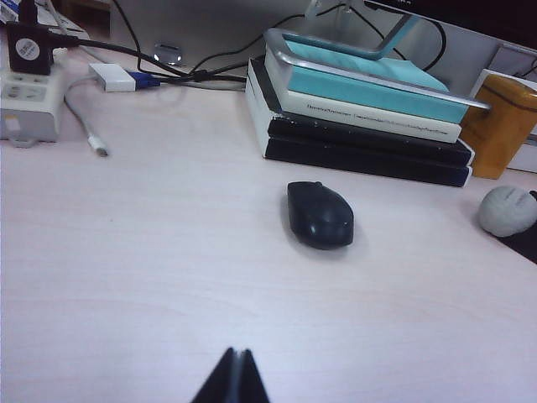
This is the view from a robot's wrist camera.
**Judging by the image, how wide do you think the black mouse is in cm? Roughly is fine. Return JSON.**
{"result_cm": 6}

**Please tell me the depth of the black mouse as seen from the camera. In cm, please. Roughly is fine. Return JSON.**
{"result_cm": 34}

**What's the z-distance of the power strip from the camera in cm? Roughly is fine. Return JSON.**
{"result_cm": 35}

